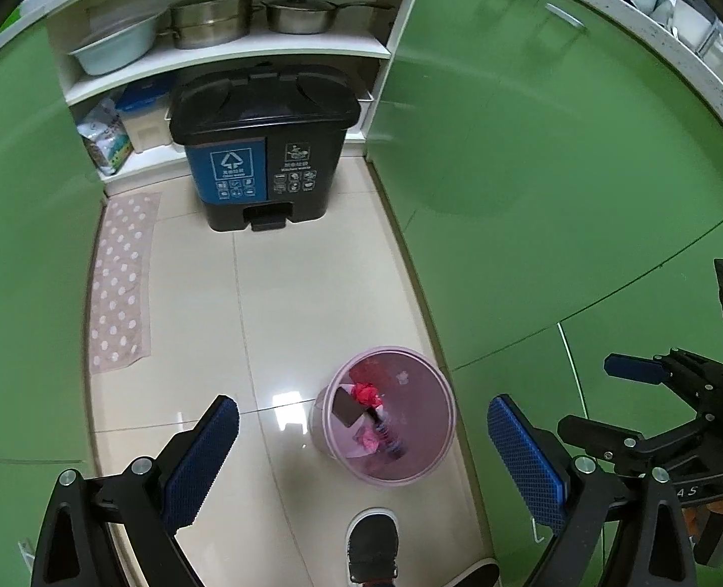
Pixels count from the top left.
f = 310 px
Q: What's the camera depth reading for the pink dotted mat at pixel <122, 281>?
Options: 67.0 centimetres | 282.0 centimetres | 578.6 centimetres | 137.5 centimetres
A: 67.0 centimetres
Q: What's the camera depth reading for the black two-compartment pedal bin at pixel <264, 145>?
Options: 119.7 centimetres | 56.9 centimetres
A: 56.9 centimetres
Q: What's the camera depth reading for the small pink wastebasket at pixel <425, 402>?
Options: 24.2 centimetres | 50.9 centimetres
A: 50.9 centimetres
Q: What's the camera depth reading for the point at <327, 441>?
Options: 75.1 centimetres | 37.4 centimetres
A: 37.4 centimetres
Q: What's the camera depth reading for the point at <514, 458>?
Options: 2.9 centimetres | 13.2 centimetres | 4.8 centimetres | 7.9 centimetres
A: 7.9 centimetres
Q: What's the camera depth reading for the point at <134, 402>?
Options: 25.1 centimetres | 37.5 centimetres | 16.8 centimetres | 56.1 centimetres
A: 56.1 centimetres
